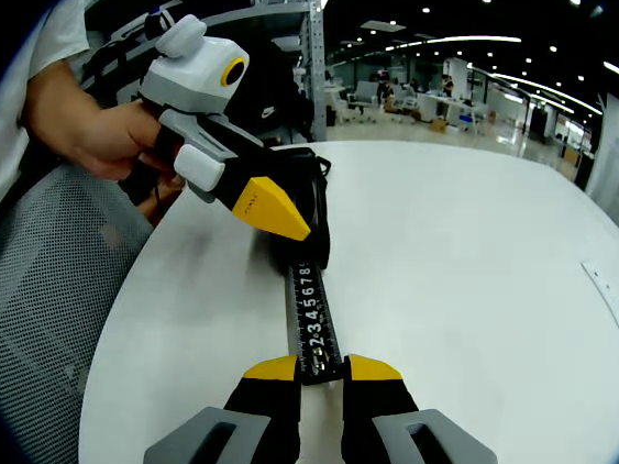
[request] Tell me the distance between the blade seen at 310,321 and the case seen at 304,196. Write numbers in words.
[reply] Four inches
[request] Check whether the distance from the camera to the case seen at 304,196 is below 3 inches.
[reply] No
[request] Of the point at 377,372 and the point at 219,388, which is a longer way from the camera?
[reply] The point at 219,388
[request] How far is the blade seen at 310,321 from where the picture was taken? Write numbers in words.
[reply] Five inches
